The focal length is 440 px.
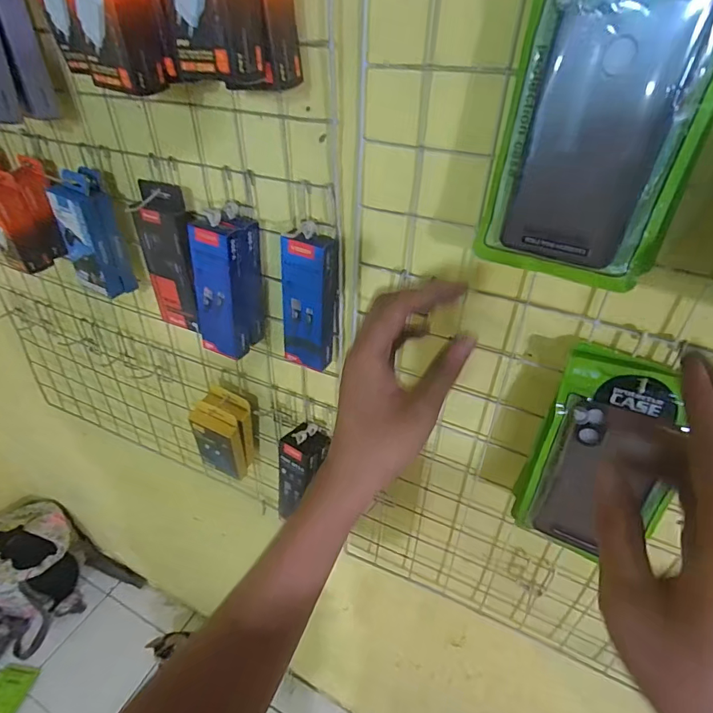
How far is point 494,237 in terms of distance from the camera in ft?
1.08

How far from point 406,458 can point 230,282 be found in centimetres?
29.1

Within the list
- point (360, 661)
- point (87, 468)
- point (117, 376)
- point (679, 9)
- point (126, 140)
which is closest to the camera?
point (679, 9)

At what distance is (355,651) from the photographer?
1033 mm

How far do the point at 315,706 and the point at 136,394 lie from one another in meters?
1.05

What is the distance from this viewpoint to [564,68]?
10.40 inches

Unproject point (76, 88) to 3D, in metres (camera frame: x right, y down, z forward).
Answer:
(-0.319, -0.306, 0.507)

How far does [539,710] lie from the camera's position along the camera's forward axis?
78.6cm

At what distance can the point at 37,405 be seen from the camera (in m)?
1.47

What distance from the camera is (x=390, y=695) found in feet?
3.56

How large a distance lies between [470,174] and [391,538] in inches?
21.40

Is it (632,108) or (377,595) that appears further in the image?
(377,595)

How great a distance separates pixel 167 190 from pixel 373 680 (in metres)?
1.16

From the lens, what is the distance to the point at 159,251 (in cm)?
53.8

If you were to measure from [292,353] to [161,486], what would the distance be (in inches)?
60.33

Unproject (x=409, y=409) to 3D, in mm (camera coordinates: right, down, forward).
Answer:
(32, 32, 268)

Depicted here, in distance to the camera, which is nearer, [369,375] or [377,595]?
[369,375]

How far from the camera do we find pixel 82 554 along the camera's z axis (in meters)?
1.47

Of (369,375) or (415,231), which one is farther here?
(415,231)

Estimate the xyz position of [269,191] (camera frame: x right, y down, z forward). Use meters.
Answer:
(-0.090, -0.171, 0.461)

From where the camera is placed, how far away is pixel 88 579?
145.9 cm

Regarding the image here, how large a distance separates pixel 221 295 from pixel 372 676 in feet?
3.42

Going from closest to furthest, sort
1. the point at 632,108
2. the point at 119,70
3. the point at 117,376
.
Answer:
the point at 632,108 < the point at 119,70 < the point at 117,376
